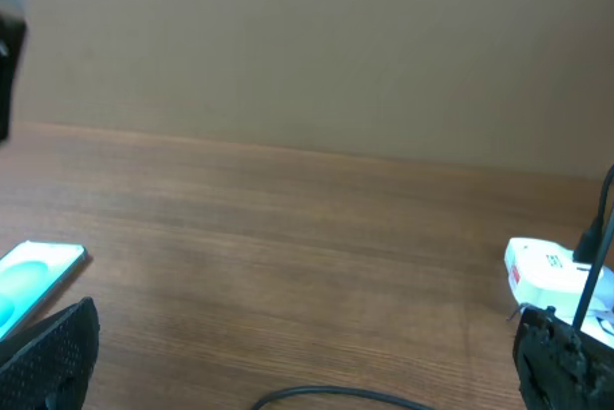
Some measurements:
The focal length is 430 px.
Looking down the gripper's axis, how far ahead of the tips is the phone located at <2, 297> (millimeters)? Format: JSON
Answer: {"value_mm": 193}
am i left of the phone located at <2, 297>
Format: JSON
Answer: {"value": false}
